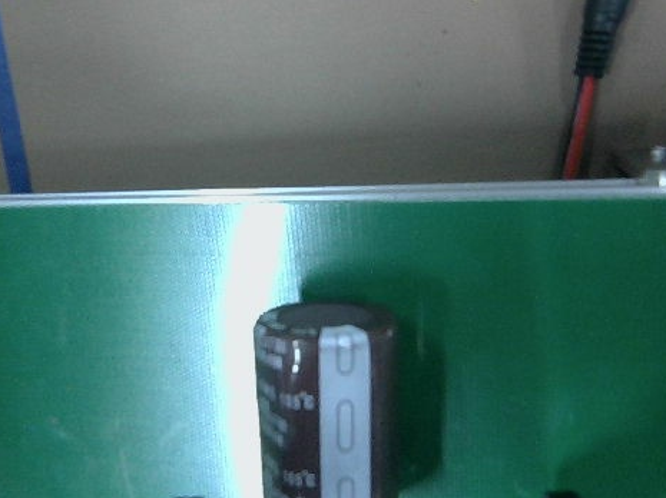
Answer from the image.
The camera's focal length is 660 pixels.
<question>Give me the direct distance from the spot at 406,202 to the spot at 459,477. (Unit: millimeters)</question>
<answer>65 millimetres</answer>
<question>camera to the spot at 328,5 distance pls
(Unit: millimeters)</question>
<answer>209 millimetres</answer>
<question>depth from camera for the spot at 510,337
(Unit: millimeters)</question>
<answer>143 millimetres</answer>
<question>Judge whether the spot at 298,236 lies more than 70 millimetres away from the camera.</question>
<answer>yes</answer>
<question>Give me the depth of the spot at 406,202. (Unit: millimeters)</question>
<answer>144 millimetres</answer>
